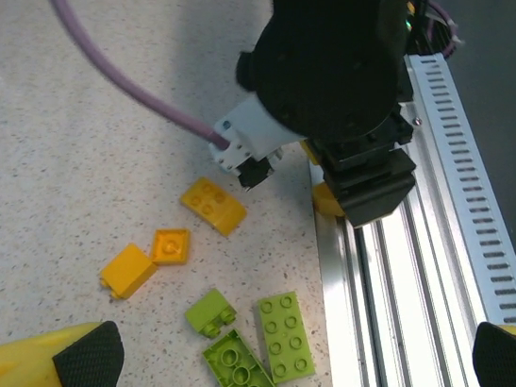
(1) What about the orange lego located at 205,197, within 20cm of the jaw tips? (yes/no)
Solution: no
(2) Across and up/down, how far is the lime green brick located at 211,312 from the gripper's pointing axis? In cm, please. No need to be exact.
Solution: 7cm left; 13cm down
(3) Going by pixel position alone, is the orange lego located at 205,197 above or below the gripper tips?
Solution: above
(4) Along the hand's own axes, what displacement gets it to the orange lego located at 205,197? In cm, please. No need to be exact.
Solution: 9cm left; 7cm down; 24cm forward
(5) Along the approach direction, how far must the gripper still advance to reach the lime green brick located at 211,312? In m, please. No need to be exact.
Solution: 0.15m
